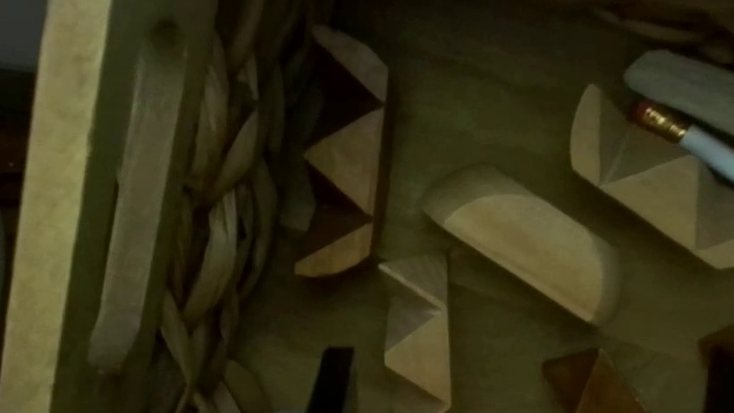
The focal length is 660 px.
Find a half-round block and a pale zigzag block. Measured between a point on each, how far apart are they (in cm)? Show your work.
Half-round block: at (524, 244), depth ≈ 19.8 cm
Pale zigzag block: at (421, 352), depth ≈ 20.9 cm
Difference across the image ≈ 4.6 cm
Depth difference = 20.9 - 19.8 = 1.1 cm
Straight-line distance = √(difference across the image² + depth difference²) = √(4.6² + 1.1²) = 4.7 cm
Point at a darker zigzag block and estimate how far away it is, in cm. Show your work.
Pixel: (358, 164)
Opposite edges: (337, 272), (355, 41)
Size in the image = √((355 - 337)² + (272 - 41)²) = 232 px
Real size ≈ 6.9 cm
Depth = focal length · real size / size in the image = 660 · 6.9 / 232 = 19.6 cm
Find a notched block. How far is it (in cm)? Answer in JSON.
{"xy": [667, 182], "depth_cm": 19.0}
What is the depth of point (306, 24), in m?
0.199
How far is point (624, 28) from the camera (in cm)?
19.8
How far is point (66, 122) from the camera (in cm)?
11.4
